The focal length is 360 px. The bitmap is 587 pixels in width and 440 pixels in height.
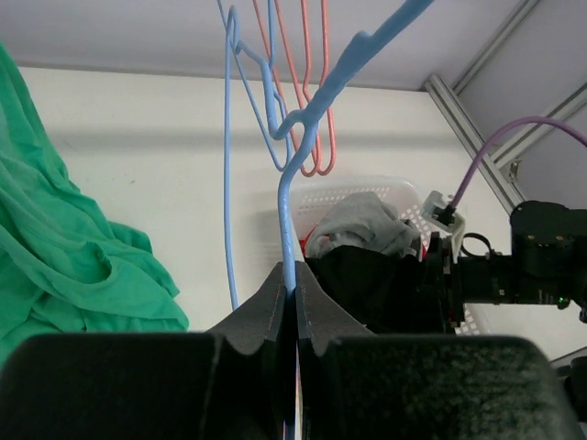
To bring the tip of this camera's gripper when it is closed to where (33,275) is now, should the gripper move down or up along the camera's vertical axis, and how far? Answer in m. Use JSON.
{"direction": "down", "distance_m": 0.029}

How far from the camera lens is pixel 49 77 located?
2.073ft

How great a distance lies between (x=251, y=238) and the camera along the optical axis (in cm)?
59.1

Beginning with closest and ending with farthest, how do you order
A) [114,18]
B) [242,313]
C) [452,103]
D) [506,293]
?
[242,313] < [506,293] < [114,18] < [452,103]

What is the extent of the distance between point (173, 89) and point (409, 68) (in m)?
0.61

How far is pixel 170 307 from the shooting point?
18.32 inches

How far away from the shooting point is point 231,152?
67.1 cm

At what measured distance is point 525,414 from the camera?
29 millimetres

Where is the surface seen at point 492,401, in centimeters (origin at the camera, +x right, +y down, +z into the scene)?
(1.7, 1.5, 3.0)

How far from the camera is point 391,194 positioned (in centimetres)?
61.8

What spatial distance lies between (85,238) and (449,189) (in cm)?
72.8

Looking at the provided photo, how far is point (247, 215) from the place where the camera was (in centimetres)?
61.1

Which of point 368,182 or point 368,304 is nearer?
point 368,304

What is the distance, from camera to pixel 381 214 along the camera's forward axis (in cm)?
51.6

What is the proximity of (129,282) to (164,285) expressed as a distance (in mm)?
57

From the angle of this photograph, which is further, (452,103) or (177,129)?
(452,103)

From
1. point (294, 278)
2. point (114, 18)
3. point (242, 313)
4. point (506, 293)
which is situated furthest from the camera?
point (114, 18)

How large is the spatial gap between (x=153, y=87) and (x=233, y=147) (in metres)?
0.20

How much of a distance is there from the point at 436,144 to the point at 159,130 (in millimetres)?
647

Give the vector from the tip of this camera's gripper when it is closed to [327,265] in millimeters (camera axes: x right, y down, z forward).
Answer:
(44, 35, 328)

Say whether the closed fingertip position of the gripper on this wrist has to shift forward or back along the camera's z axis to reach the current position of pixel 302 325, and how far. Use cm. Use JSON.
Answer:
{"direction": "back", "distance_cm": 6.7}

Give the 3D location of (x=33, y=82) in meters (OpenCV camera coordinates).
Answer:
(-0.455, -0.249, 0.617)

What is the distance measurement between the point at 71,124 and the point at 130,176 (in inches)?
5.61

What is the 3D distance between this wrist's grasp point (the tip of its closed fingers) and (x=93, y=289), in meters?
0.31

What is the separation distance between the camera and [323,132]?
78.3cm

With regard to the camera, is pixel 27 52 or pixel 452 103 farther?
pixel 452 103

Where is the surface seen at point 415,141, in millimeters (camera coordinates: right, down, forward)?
(292, -204, 871)
